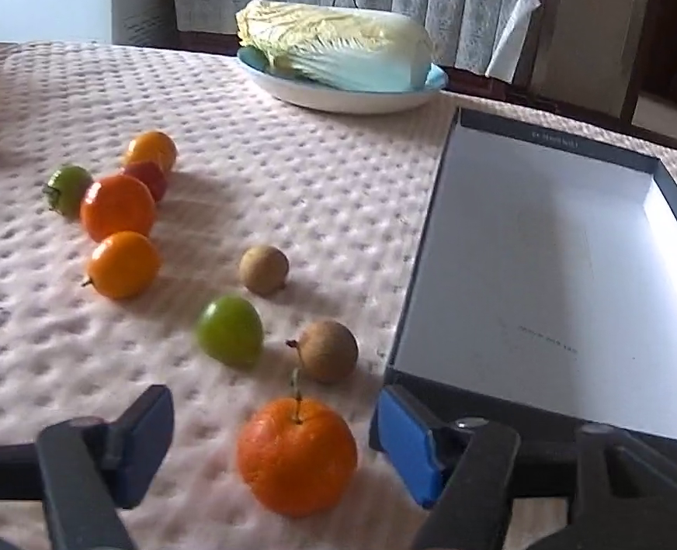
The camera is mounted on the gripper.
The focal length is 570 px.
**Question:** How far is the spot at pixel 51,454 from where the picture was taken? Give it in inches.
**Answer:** ~3.0 inches.

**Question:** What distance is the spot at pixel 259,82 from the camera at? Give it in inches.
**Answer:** ~19.2 inches.

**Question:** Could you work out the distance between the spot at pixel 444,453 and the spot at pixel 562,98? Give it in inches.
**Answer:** ~88.7 inches.

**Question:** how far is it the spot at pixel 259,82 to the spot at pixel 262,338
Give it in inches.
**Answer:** ~12.7 inches.

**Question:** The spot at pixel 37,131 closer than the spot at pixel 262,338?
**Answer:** No.

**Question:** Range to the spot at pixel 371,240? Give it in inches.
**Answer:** ~12.9 inches.

